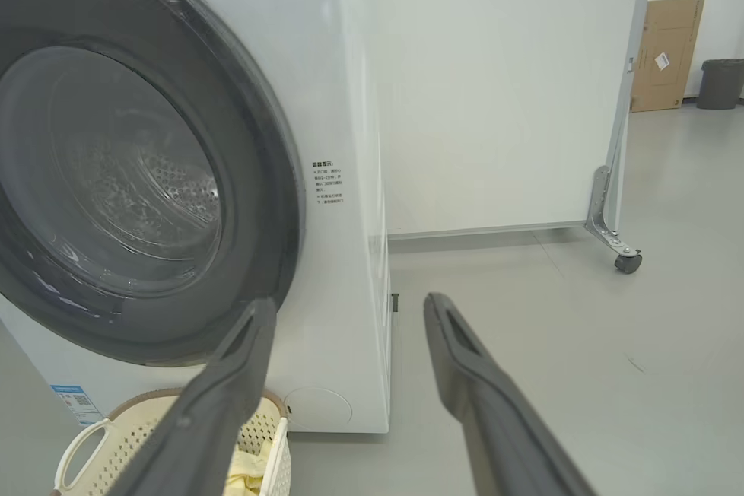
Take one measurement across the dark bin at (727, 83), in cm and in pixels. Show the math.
Actual size ≈ 25.3 cm
Opposite edges: (702, 80), (742, 86)
Apparent size = √((742 - 702)² + (86 - 80)²) = 40 px
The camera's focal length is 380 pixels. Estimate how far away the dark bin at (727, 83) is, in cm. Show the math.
Distance from the camera = focal length · actual size / apparent size = 380 · 25.3 / 40 = 240.3 cm
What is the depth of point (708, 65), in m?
2.512
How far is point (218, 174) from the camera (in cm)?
38.9
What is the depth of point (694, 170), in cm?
148.8
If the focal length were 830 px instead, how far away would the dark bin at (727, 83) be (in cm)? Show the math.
Distance from the camera = focal length · actual size / apparent size = 830 · 25.3 / 40 = 525.0 cm
